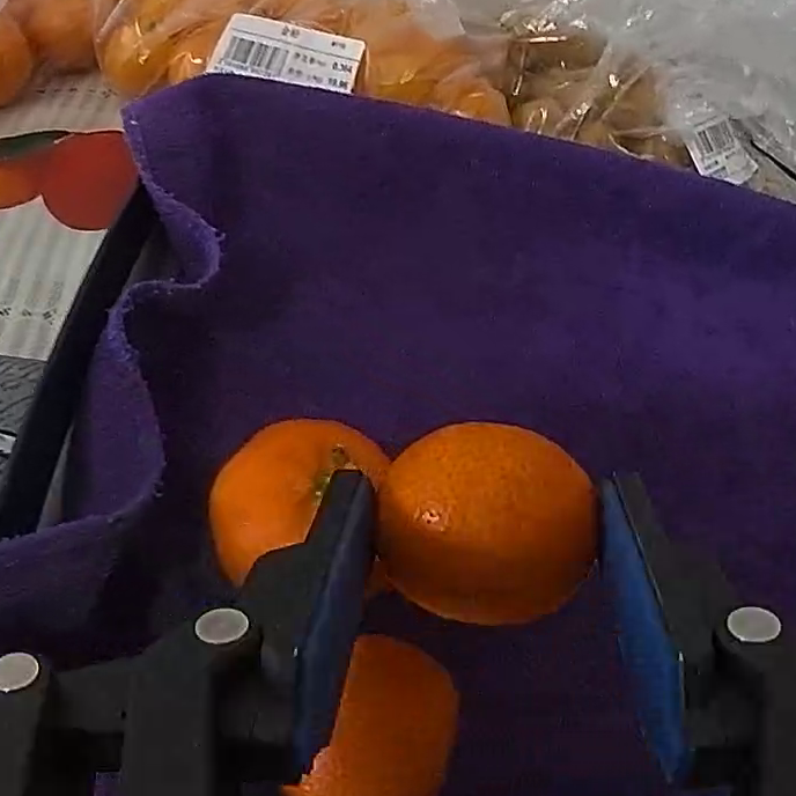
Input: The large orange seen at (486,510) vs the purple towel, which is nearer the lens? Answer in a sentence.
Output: Looking at the large orange seen at (486,510) and the purple towel, the camera sits closer to the large orange.
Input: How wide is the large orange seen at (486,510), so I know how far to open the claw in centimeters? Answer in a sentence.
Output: A grasp on the large orange seen at (486,510) requires a jaw opening of about 3.5 cm.
